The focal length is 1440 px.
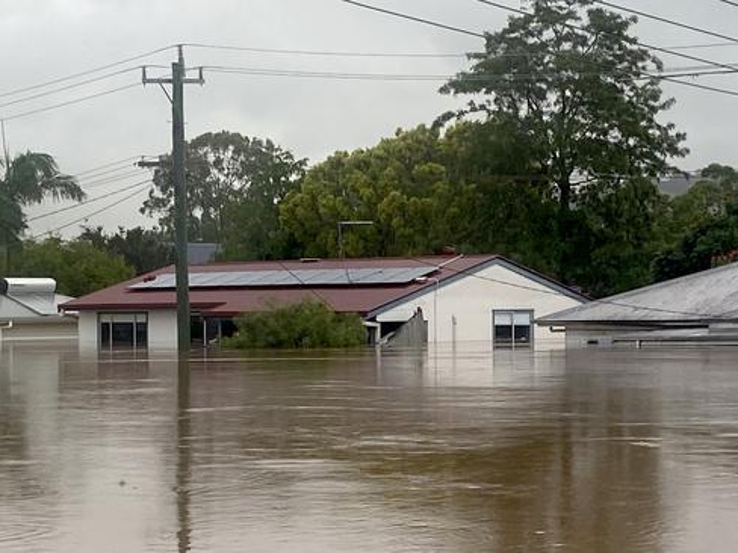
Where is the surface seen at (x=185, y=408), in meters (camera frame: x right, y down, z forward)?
(-2.62, 1.89, 20.53)

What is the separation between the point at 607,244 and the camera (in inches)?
2665

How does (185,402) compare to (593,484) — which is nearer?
(593,484)

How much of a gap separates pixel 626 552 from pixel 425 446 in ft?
20.4

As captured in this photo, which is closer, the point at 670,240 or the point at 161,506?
the point at 161,506

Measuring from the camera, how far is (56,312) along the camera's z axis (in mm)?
75483

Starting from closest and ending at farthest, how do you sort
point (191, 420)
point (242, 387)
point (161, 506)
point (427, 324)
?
point (161, 506)
point (191, 420)
point (242, 387)
point (427, 324)

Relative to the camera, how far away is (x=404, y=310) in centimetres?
5735

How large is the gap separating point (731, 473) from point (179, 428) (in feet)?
23.8

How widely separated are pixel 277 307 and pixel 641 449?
40697mm

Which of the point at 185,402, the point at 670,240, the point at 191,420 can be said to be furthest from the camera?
the point at 670,240

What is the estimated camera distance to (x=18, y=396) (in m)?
24.1

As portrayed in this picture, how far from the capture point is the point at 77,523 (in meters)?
9.87

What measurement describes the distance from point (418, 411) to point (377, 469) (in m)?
6.60

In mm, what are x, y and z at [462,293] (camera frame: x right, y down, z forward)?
(3833, 717, 59317)

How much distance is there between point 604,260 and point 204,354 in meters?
26.0

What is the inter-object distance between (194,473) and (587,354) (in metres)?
34.7

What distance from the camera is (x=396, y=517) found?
32.8ft

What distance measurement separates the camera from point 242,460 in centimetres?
1359

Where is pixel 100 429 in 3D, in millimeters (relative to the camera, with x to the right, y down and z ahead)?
(-3176, 1816, 17028)

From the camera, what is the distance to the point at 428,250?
74253 millimetres

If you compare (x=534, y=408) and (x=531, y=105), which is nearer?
(x=534, y=408)

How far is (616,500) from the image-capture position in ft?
34.8
